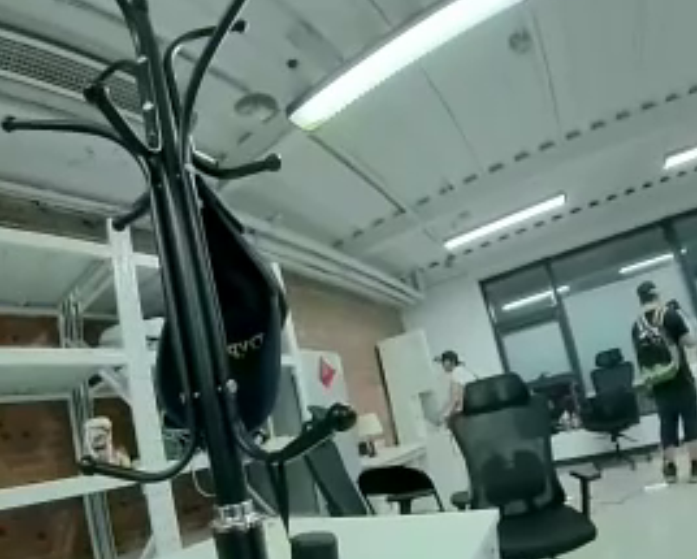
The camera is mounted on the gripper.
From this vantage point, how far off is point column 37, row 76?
1.30 metres
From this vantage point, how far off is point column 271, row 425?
1.91 metres
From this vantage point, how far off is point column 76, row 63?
1.40 metres
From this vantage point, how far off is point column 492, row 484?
1.83 metres
